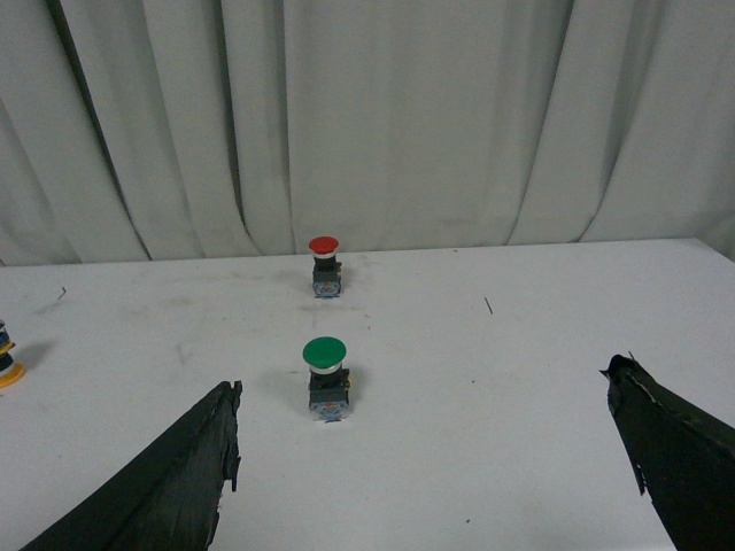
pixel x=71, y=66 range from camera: 56.9cm
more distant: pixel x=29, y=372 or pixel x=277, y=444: Pixel x=29, y=372
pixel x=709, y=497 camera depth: 7.4cm
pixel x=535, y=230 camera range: 70.5cm
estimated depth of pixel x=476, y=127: 59.7cm
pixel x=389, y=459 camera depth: 39.5cm
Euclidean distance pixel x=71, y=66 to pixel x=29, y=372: 37.8cm
